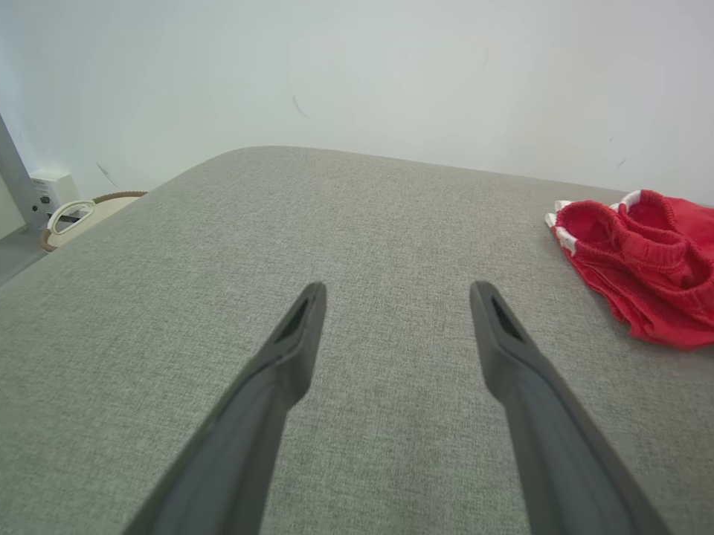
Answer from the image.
Input: Give an estimate of the distance between the shorts @ (692, 276) and point (332, 71). In m, please.
Output: 0.56
Input: Find the distance between point (574, 63) and the camera. In m, please.
Output: 0.51
Input: Give the depth of the shorts @ (692, 276) relative to the camera. In m, please.
Output: 0.21
Input: Compare point (705, 412) with point (515, 72): which one is closer to the camera?
Output: point (705, 412)
Input: Tell me the distance from the viewpoint to point (402, 429). In m, please.
Output: 0.17
Input: how far away is point (332, 71) from the camera in this shot
In m, please.
Output: 0.60
Input: Is the distance from the camera to point (296, 346) smaller than the distance from the camera to point (53, 405)?
Output: yes
